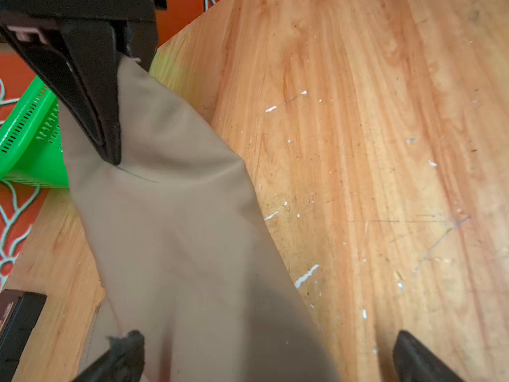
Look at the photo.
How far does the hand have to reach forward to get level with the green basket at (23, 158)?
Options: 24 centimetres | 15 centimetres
24 centimetres
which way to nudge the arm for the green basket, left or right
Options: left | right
left
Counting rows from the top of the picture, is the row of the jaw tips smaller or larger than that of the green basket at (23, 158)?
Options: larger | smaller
larger
